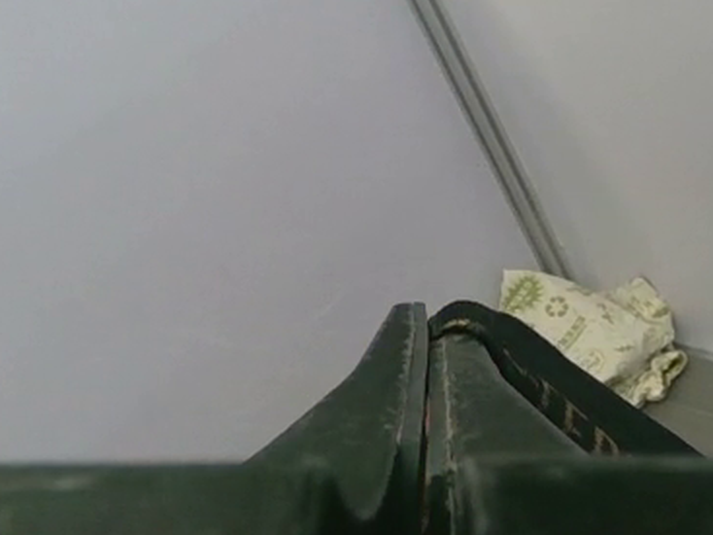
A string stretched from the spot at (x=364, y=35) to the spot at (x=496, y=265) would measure 36.3 cm.
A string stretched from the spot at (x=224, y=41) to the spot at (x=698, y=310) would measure 65.4 cm.
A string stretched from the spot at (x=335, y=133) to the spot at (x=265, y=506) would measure 95.9 cm.
